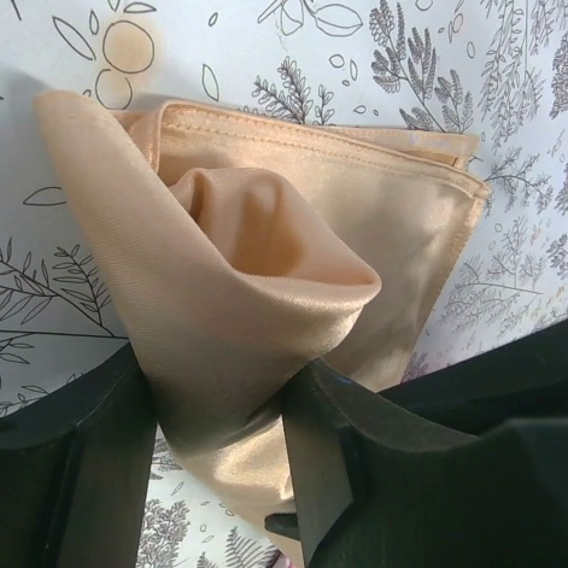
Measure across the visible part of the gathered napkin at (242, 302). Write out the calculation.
Physical span ~ 12.1 cm
Endpoints: (219, 496), (265, 119)
Span in pixels = sqrt((265 - 219)**2 + (496 - 119)**2) = 380 px
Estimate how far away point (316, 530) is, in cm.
8.6
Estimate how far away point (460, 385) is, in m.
0.177
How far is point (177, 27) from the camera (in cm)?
11.2
